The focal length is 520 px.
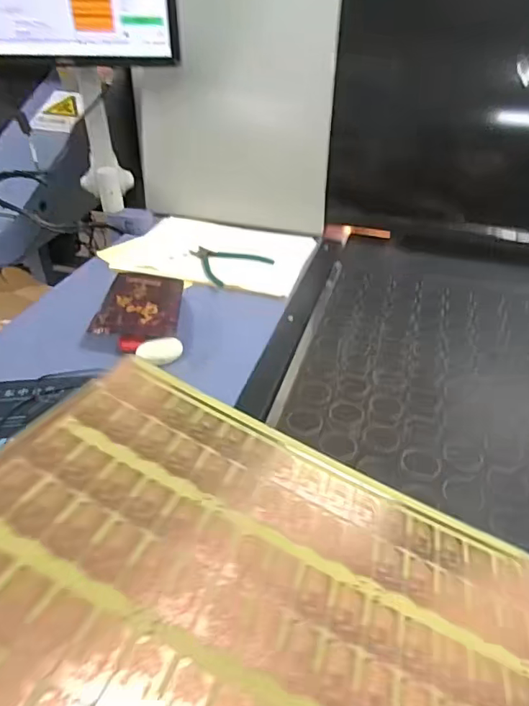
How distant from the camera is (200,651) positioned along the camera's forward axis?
0.980ft

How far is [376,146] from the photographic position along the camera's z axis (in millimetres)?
972

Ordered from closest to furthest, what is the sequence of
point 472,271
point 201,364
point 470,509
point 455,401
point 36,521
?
point 36,521
point 470,509
point 455,401
point 201,364
point 472,271

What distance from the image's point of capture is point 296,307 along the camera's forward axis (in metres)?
0.81

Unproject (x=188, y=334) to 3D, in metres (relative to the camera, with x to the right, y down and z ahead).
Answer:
(-0.112, -0.027, 0.774)

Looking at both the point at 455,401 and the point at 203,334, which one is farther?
the point at 203,334

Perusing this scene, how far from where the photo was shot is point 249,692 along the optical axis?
29.0 cm

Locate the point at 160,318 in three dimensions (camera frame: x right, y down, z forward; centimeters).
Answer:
(-15.1, -5.1, 76.6)

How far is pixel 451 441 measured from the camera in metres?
0.58

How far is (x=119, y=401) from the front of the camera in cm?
44.5

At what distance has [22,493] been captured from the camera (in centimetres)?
33.7

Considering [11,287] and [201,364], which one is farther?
[11,287]

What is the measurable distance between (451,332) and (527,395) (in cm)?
15.2

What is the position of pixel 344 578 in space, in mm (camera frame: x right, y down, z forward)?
(59, 164, 380)

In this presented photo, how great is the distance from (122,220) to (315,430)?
0.64 meters

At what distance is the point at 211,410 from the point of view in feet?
1.59

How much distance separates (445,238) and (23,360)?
751 mm

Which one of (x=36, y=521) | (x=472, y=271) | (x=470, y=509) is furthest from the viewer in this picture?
(x=472, y=271)

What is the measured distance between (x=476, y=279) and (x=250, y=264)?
1.300ft

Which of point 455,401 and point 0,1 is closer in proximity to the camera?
point 455,401

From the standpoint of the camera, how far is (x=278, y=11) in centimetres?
89.7

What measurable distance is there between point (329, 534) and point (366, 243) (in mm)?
711

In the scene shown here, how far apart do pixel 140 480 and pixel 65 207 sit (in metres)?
1.58
